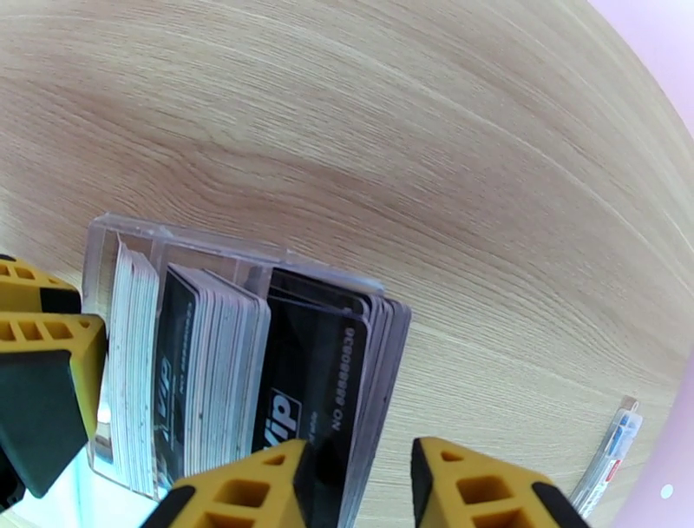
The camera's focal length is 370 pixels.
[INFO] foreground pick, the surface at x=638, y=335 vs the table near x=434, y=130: The table near x=434, y=130
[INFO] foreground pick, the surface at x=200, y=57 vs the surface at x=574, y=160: The surface at x=200, y=57
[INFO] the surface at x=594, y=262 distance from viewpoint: 212 millimetres
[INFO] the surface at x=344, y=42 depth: 155 millimetres
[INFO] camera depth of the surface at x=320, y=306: 94 millimetres
